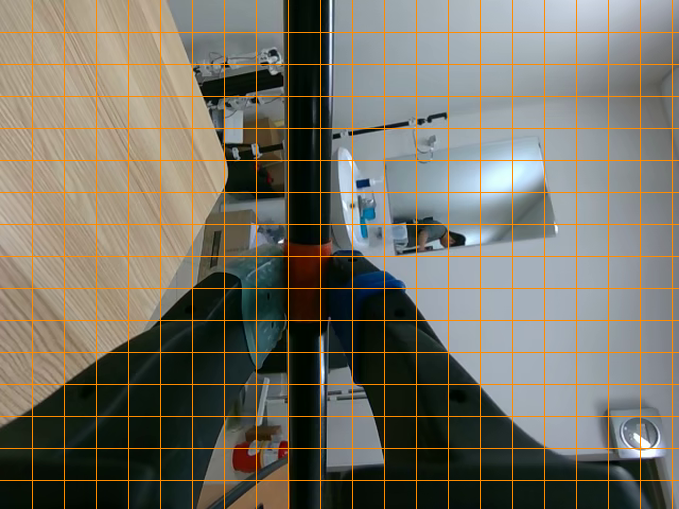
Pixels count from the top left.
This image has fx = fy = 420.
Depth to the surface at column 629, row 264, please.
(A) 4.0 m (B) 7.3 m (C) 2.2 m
C
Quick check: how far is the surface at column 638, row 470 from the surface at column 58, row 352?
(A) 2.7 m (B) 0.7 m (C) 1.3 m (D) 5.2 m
A
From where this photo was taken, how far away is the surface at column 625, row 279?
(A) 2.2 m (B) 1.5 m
A
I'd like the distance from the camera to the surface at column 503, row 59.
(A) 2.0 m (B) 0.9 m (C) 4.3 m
A
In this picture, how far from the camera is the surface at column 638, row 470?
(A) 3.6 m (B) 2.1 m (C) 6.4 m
B
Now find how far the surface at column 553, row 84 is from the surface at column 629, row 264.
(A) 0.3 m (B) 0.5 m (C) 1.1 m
C
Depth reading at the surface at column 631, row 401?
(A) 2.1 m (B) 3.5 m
A
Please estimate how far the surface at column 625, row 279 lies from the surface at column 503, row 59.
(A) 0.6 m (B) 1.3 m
B
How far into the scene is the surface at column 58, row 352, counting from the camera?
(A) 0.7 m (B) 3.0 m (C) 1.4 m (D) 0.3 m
D
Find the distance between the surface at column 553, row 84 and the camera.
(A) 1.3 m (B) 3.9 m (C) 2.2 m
C
